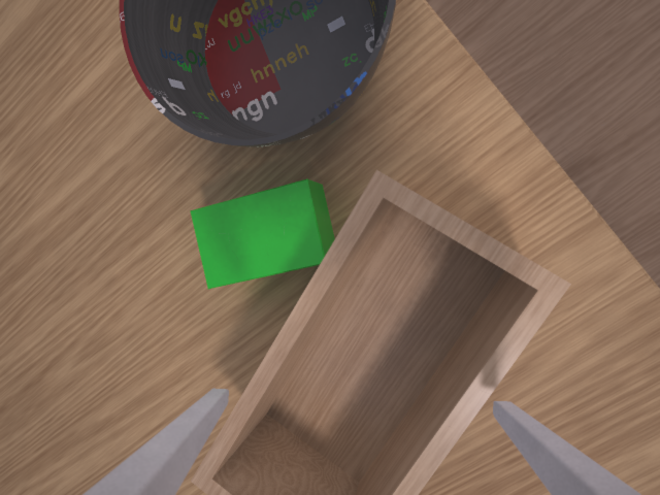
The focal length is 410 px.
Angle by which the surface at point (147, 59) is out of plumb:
10°
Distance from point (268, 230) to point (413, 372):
120 millimeters
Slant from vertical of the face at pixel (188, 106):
14°
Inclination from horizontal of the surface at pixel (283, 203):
0°
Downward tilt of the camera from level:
76°
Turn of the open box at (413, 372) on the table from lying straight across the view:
59°
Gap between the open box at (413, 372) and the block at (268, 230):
5 millimeters
